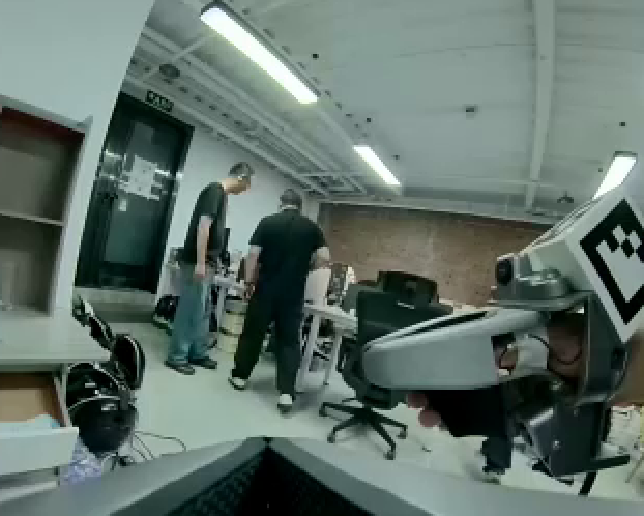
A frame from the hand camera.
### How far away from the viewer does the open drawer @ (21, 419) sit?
1.3 ft

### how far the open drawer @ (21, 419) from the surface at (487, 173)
16.4 ft

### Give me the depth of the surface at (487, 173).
13.7 ft

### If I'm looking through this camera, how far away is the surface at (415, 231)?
17.7 ft

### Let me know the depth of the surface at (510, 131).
10.3 ft

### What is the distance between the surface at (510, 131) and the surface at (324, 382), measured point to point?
10.7 ft

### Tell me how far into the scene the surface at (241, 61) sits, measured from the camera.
9.1 ft

